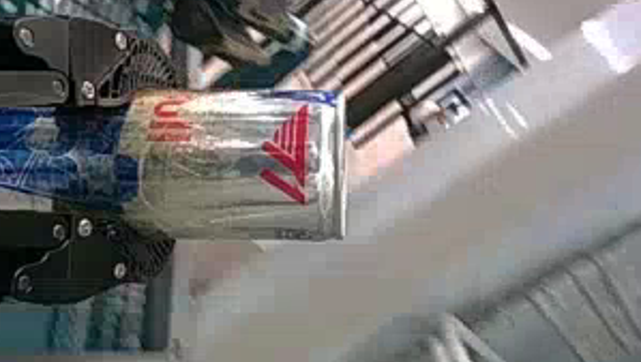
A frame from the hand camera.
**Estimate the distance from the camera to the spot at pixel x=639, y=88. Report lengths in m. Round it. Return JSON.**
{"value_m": 0.19}

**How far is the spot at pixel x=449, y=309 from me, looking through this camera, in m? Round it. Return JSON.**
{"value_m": 0.26}

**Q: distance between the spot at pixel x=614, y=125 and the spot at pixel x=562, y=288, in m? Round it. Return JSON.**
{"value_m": 0.11}

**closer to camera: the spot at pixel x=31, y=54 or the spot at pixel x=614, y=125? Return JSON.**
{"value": "spot at pixel x=31, y=54"}

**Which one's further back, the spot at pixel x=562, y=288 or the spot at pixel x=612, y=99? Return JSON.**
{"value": "spot at pixel x=562, y=288"}

